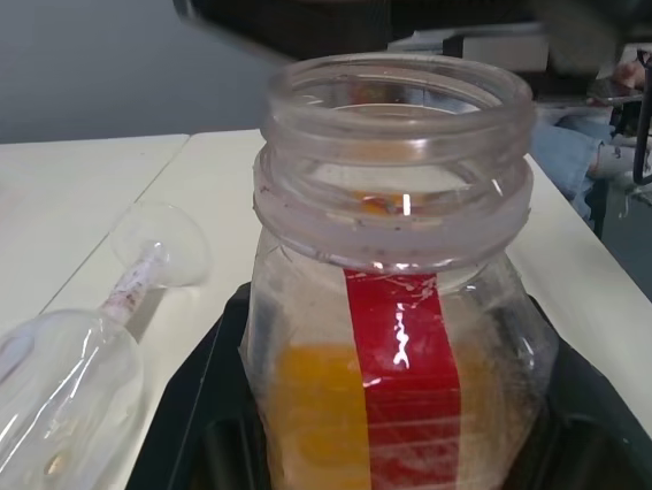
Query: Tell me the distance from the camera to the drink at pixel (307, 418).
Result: 6.0cm
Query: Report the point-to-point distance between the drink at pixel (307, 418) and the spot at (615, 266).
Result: 33.3cm
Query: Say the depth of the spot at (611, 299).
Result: 29.3cm
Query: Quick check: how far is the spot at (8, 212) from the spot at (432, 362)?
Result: 54.1cm
